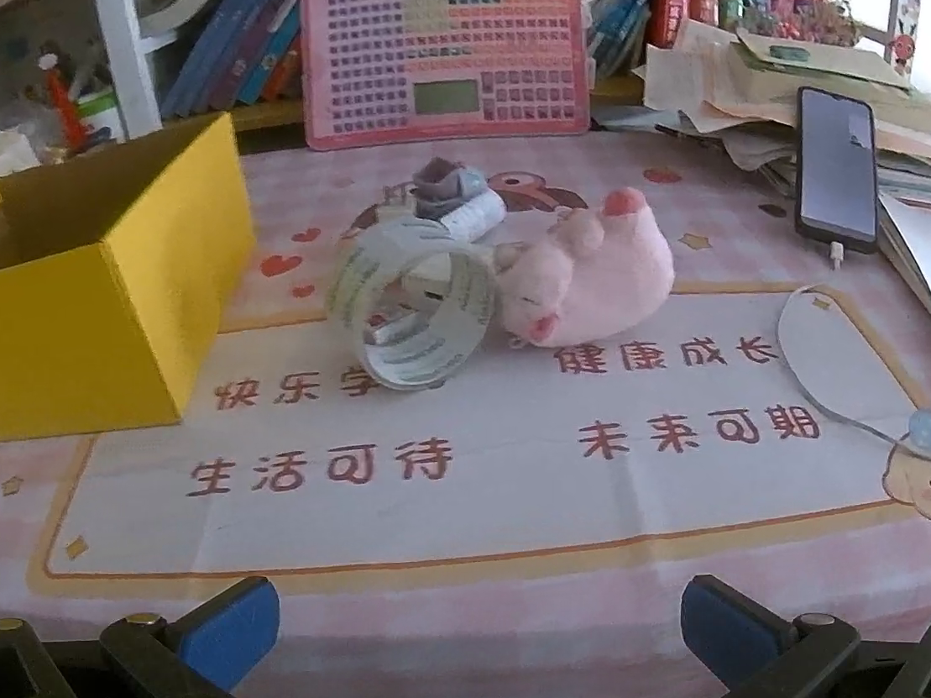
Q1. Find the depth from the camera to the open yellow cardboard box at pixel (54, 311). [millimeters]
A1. 263mm

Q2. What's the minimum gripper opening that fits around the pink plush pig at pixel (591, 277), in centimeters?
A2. 7.0cm

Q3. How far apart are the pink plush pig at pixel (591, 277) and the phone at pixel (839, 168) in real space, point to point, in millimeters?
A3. 303mm

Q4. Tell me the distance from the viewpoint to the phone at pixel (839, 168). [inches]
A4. 16.9in

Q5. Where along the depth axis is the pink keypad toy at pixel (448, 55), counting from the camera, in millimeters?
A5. 598mm

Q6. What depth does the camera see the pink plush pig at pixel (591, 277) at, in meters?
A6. 0.320m

